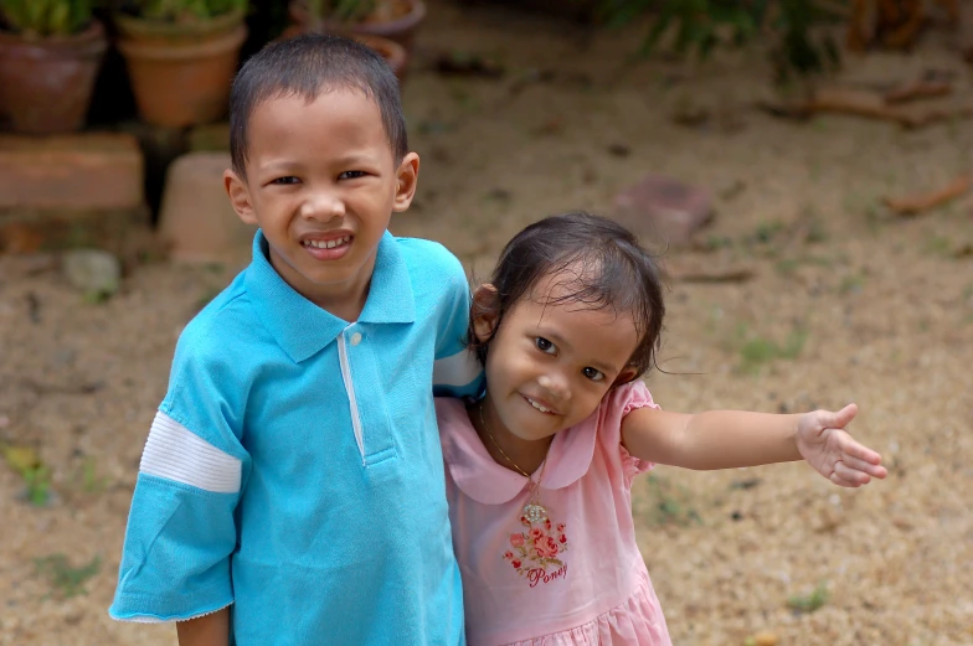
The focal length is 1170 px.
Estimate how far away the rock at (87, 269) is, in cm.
388.9
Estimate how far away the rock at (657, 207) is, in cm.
427.7
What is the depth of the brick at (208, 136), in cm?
425.4
